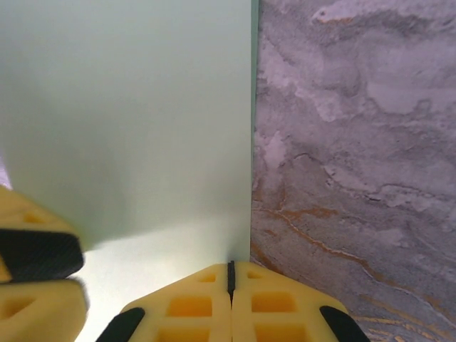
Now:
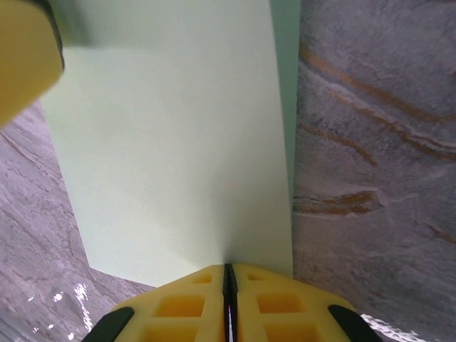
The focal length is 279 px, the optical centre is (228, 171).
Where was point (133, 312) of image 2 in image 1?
on the gripper
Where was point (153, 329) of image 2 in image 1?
on the gripper
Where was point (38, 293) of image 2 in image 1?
out of view
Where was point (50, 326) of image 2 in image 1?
out of view
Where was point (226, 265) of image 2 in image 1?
on the gripper
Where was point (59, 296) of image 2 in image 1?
out of view
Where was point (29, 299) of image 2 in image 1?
out of view
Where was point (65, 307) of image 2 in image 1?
out of view
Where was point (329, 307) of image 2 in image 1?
on the gripper
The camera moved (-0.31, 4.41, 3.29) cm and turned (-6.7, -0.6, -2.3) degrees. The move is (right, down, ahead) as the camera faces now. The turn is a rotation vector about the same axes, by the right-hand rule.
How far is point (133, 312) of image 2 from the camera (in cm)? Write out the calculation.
Same point in image 1: it moves with the camera, so can't triangulate
Depth by eye ≈ 6.1 cm
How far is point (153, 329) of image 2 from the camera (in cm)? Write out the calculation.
Same point in image 1: it moves with the camera, so can't triangulate
Depth by eye ≈ 5.7 cm
